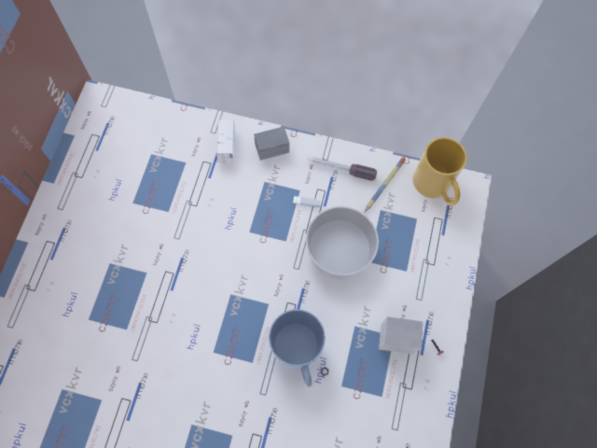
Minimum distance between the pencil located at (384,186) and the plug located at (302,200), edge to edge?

7.8 cm.

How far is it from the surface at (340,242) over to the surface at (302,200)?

10.1 cm.

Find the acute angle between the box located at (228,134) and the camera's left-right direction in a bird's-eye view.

90 deg.

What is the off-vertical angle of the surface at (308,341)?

90 deg.

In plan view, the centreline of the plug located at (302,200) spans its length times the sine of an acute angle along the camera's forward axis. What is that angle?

9 deg.

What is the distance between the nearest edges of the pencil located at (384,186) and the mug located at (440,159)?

2.4 cm.

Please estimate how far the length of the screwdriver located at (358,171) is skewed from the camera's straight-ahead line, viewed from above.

79 deg.

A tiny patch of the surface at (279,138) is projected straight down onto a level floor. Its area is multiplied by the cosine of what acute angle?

0 deg.

